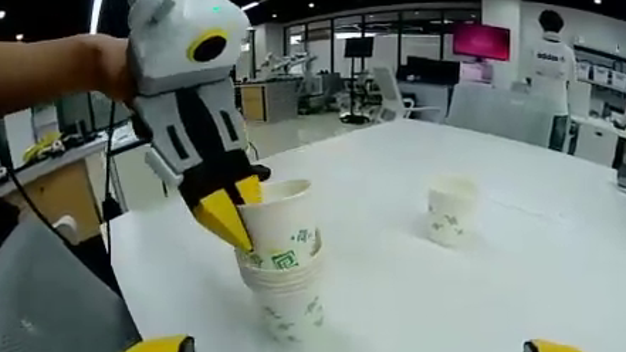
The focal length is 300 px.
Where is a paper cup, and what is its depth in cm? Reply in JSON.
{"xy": [454, 195], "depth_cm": 37.7}
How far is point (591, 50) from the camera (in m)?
3.21
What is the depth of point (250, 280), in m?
0.21
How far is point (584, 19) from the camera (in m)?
3.20
